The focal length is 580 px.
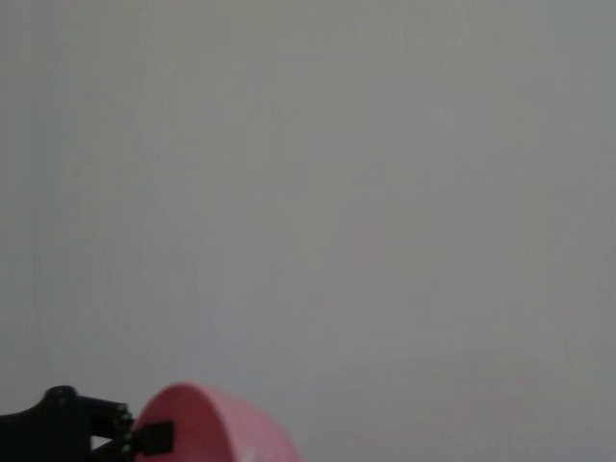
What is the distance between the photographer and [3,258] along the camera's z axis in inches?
25.07

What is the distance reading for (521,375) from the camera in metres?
0.440

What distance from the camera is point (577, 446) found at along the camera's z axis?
0.427 metres

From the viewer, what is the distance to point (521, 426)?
0.438m

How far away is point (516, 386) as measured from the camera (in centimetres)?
44.1

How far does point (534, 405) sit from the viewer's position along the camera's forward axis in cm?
43.6

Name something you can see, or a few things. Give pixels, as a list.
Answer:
- bowl (213, 428)

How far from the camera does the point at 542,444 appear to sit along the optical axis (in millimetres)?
433

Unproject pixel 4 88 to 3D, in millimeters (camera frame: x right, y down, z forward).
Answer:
(-337, -157, 639)

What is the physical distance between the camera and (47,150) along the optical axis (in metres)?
0.625

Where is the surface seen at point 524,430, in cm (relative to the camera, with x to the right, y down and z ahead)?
(15.6, 14.8, 43.7)
